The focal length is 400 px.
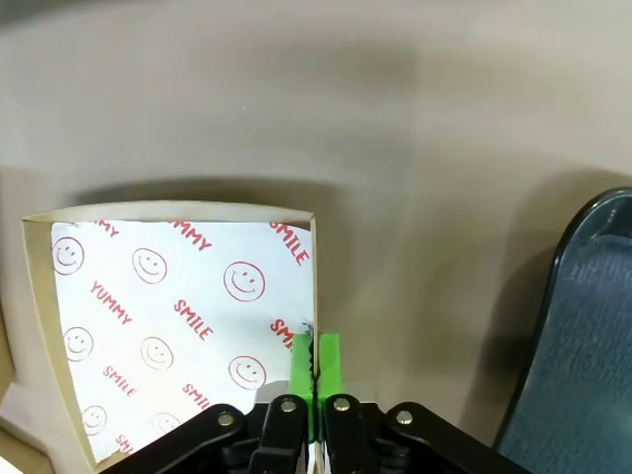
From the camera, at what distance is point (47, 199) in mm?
171

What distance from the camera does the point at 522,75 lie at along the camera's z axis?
0.130m

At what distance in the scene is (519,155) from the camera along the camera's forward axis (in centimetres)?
13.6

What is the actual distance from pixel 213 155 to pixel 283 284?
5.8 cm

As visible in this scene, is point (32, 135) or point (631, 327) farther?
point (32, 135)

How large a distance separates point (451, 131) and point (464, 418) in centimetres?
12.4

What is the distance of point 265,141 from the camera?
15.0 centimetres

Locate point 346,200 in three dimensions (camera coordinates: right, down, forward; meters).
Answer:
(0.011, -0.014, 0.150)

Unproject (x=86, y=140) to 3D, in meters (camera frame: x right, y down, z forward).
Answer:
(-0.106, -0.045, 0.162)

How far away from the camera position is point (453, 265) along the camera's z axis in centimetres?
14.9

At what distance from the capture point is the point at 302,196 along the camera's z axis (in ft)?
0.500

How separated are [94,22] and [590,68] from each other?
0.216 metres

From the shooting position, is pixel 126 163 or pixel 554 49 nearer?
pixel 554 49

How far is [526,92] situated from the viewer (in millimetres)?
131

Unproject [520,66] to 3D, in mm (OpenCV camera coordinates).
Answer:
(77, -65, 130)

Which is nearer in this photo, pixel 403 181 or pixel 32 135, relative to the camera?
pixel 403 181

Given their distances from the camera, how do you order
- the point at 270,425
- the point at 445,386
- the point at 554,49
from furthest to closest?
the point at 445,386 > the point at 554,49 > the point at 270,425

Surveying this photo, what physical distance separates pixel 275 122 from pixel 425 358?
11.2 centimetres

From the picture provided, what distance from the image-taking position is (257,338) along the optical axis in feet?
0.515

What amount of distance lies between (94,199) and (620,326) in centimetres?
24.4

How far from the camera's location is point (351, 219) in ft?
0.496

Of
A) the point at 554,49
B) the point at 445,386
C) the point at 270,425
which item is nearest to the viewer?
the point at 270,425

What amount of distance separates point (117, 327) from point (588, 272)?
20.5cm
